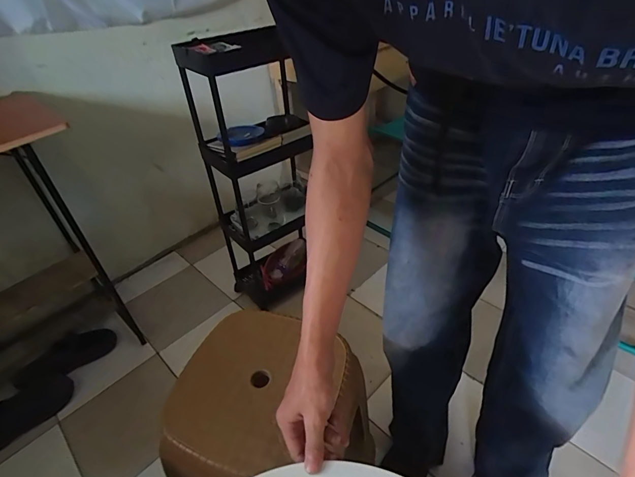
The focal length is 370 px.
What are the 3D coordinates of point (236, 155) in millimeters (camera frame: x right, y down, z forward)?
(-199, -204, 898)

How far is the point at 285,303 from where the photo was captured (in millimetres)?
1260

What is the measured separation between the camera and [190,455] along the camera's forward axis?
0.50m

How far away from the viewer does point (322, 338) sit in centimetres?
44.3

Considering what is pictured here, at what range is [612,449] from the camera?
715mm

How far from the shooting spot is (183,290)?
132.8 cm

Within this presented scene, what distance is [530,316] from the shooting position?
54.4cm

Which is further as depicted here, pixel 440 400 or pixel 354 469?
pixel 440 400

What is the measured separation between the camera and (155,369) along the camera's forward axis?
1.08 m

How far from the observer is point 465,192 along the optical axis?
509mm

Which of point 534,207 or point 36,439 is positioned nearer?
point 534,207

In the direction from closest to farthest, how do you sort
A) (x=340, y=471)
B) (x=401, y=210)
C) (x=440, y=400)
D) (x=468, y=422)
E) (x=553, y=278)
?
(x=340, y=471), (x=553, y=278), (x=401, y=210), (x=440, y=400), (x=468, y=422)

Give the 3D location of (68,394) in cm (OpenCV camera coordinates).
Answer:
(-70.7, 44.2, 103.6)

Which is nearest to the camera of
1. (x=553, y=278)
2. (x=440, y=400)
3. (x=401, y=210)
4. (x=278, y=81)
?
(x=553, y=278)

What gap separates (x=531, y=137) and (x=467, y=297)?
0.30 m

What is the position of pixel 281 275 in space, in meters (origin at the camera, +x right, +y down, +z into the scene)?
(-0.126, 0.131, 1.280)

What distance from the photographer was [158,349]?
3.754 feet

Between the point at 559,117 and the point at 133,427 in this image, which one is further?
the point at 133,427

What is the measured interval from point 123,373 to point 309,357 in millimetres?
895

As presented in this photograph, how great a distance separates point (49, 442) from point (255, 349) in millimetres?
768

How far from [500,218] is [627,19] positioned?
333mm

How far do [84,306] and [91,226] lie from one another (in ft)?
0.87

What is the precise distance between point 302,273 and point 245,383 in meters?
0.75
